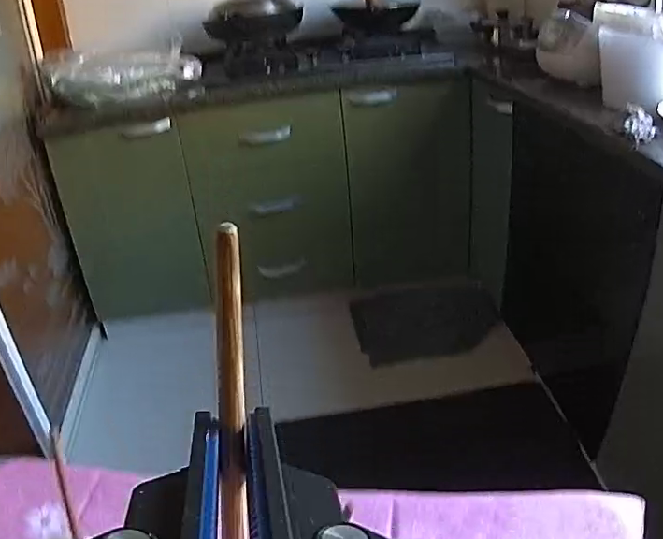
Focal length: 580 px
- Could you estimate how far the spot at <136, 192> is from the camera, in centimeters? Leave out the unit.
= 162.5
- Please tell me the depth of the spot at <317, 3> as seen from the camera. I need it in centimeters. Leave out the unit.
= 192.3
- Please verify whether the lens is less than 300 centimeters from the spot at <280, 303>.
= yep
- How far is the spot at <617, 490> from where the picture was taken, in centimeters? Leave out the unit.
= 108.3
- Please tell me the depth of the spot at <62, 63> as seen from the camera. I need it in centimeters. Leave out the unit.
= 149.8
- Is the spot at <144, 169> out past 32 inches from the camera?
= yep
